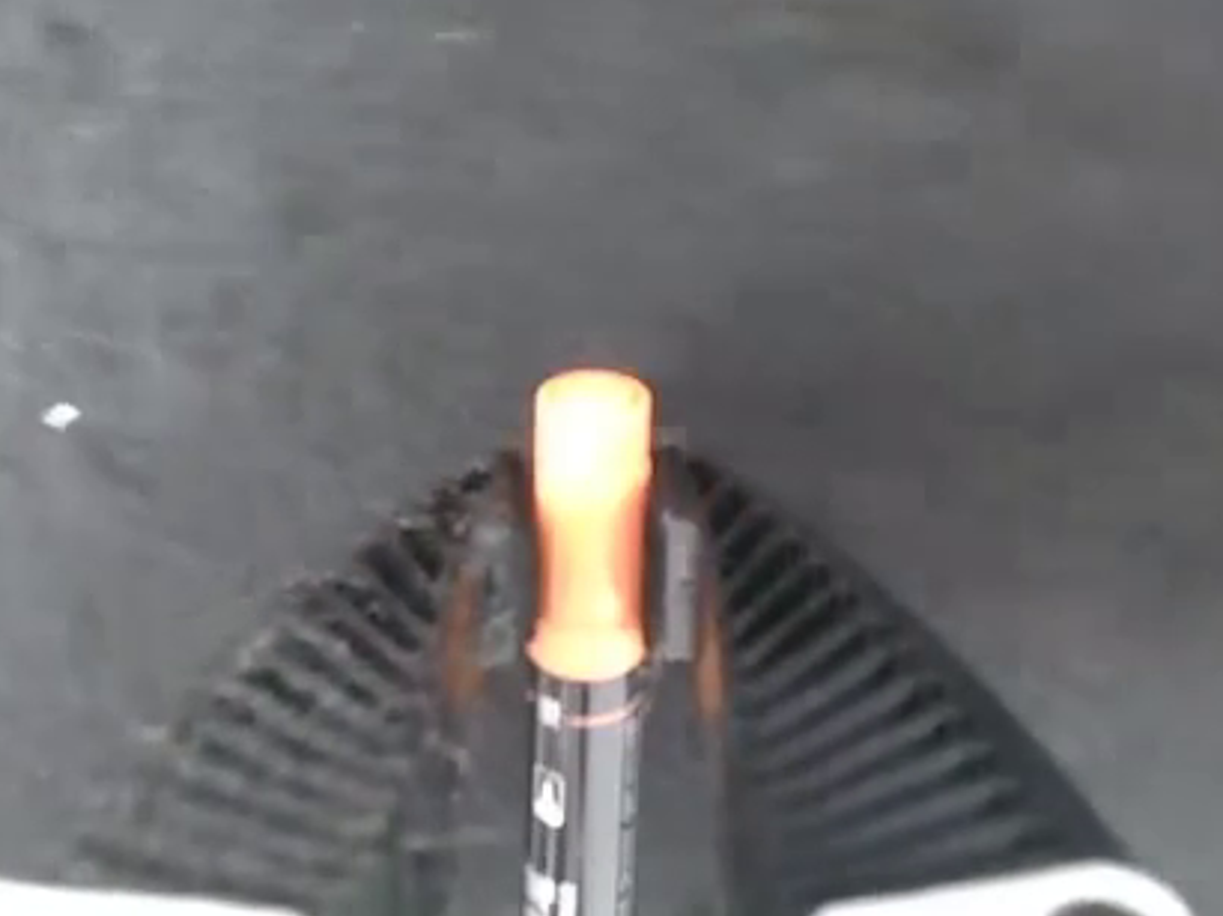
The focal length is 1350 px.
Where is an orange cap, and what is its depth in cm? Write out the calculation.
Location: (592, 514)
Edge pixels: (593, 371), (593, 681)
Span in pixels = 681 - 371 = 310 px
True span ≈ 3.0 cm
Depth = focal length × true span / span in pixels = 1350 × 3.0 / 310 = 13.1 cm
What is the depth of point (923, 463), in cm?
14.0
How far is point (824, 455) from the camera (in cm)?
14.1
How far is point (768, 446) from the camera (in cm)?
14.0
